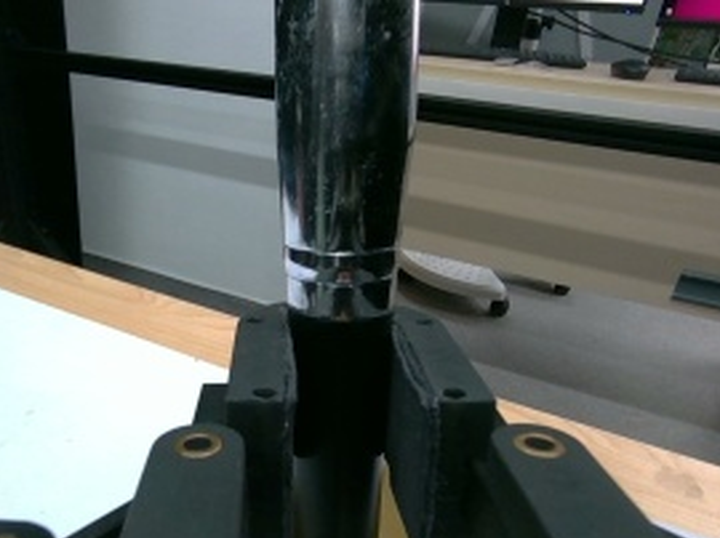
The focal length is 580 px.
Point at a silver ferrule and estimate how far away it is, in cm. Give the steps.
Location: (345, 38)
Edges: (278, 159), (406, 159)
Size in pixels = 406 - 278 = 128 px
Physical size ~ 1.7 cm
Depth = focal length * physical size / size in pixels = 580 * 1.7 / 128 = 7.7 cm
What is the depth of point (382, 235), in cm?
7.6
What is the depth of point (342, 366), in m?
0.079
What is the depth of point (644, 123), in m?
0.825
